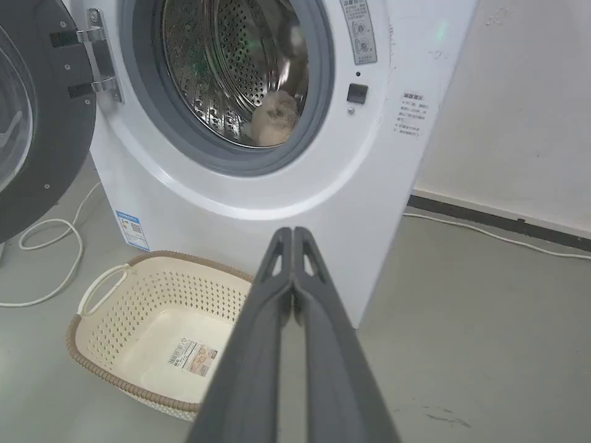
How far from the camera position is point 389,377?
1.925 ft

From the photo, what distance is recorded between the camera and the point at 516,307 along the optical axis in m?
0.731

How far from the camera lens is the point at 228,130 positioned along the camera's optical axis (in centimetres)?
77.7

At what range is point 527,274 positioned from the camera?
0.814 meters

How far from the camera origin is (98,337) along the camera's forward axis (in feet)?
1.660

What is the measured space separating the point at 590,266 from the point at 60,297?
54.75 inches

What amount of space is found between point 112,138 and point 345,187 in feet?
1.454

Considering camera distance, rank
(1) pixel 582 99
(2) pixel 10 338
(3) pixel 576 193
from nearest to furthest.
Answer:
(2) pixel 10 338 → (1) pixel 582 99 → (3) pixel 576 193

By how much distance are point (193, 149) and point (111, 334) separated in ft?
1.213

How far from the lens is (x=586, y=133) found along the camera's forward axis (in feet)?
2.396

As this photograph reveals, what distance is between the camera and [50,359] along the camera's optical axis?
1.825 ft

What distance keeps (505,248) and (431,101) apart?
0.750 metres

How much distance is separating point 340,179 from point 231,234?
251mm

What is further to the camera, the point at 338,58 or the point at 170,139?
the point at 170,139

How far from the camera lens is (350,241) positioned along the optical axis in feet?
1.600

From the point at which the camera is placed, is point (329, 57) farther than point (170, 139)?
No

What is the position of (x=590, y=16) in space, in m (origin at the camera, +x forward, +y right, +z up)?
(0.609, 0.624, 0.433)

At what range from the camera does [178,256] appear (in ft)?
1.911

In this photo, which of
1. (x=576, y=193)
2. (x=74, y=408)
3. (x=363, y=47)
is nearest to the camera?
(x=363, y=47)

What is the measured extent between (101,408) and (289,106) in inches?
25.27

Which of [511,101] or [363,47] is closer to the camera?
[363,47]

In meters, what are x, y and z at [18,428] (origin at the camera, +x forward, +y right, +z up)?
(0.464, -0.465, -0.350)

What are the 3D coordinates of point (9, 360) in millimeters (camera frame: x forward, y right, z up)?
(545, -558, -273)
